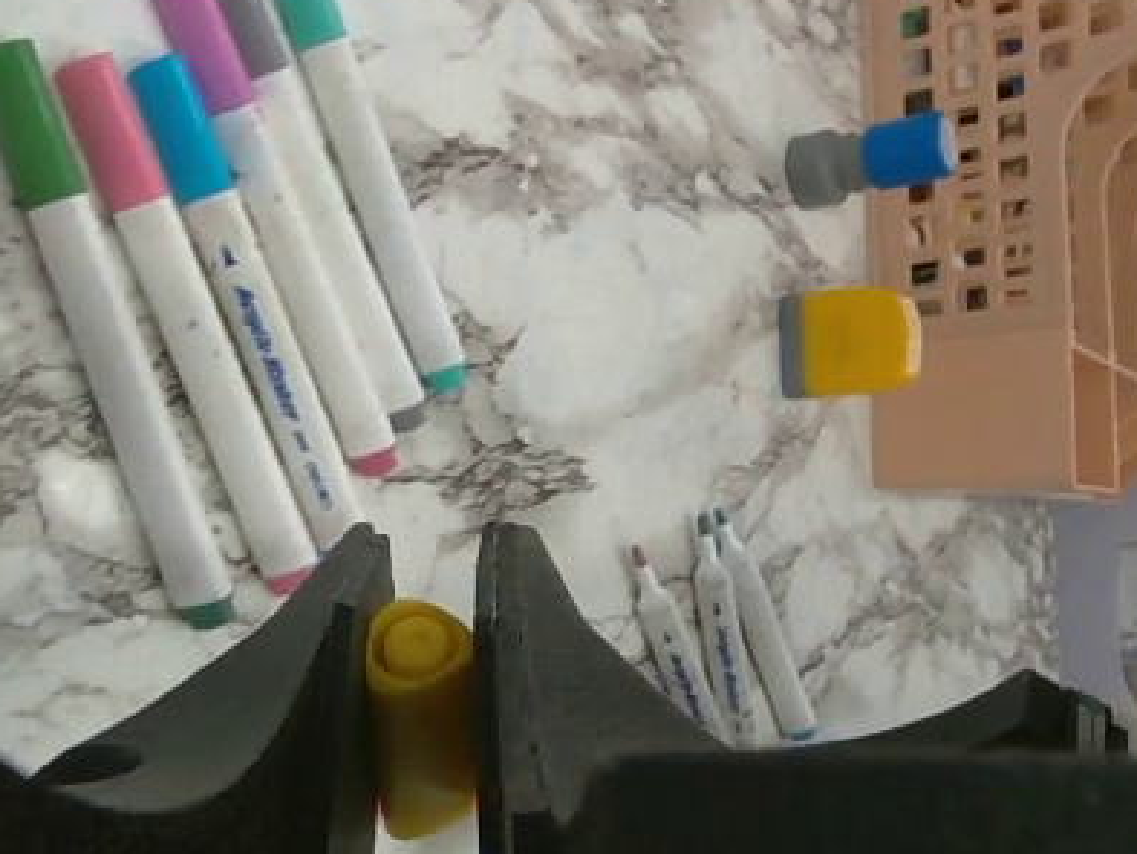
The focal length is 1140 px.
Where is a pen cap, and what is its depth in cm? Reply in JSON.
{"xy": [165, 90], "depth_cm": 23.4}
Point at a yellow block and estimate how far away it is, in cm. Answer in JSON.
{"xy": [419, 653], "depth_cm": 11.3}
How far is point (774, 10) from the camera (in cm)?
48.7
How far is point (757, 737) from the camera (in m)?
0.428
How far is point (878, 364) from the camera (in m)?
0.443
